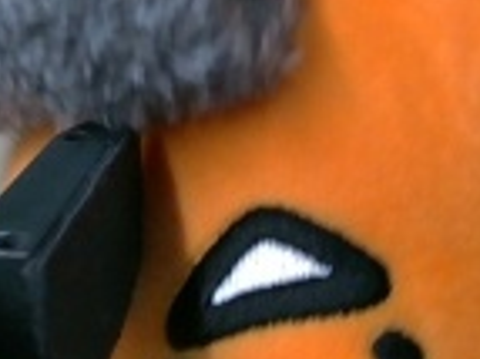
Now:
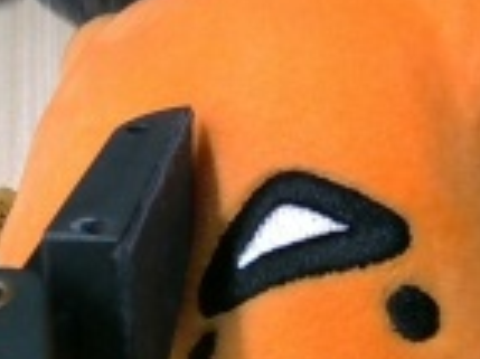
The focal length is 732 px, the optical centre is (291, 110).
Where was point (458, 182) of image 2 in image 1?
[417, 212]
